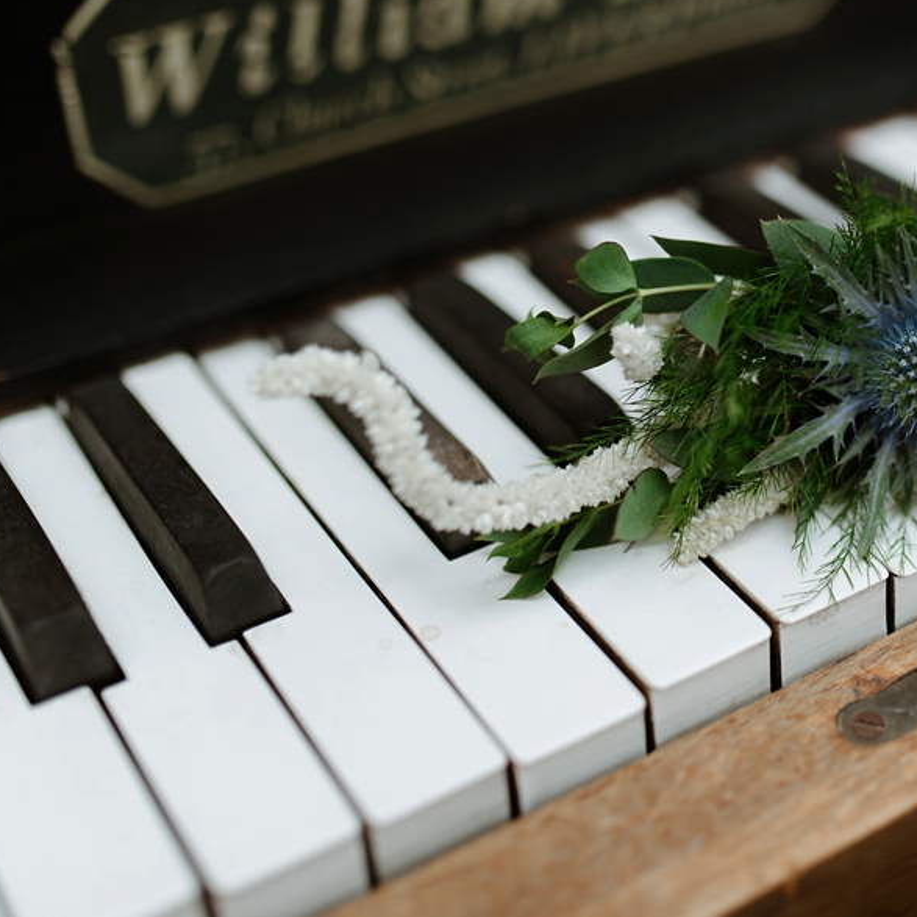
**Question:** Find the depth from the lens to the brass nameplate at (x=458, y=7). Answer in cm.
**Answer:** Close to 51.1 cm.

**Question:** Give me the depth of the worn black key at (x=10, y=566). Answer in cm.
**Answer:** The worn black key at (x=10, y=566) sits about 42.5 cm away.

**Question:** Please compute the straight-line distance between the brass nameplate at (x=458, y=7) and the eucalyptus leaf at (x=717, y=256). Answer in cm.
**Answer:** ~11.0 cm

